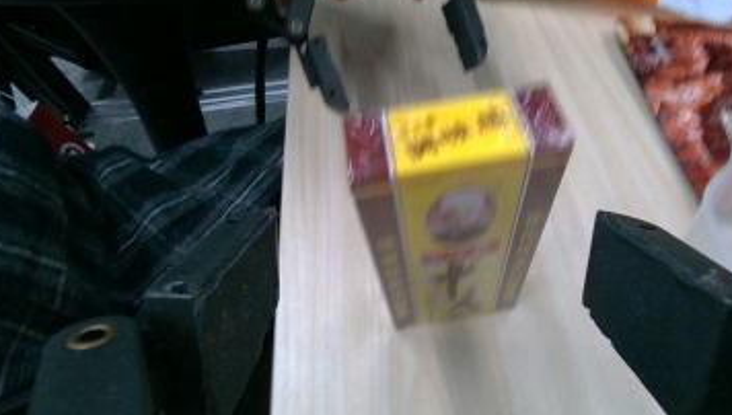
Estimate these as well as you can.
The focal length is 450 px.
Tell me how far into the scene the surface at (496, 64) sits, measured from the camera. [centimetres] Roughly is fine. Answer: 31cm
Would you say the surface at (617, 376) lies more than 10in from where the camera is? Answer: no
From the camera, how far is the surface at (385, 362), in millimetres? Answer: 206mm
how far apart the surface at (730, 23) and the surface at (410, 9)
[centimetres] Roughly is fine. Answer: 23cm
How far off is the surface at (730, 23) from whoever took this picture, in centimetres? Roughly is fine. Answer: 29cm
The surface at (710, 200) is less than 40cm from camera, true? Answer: yes
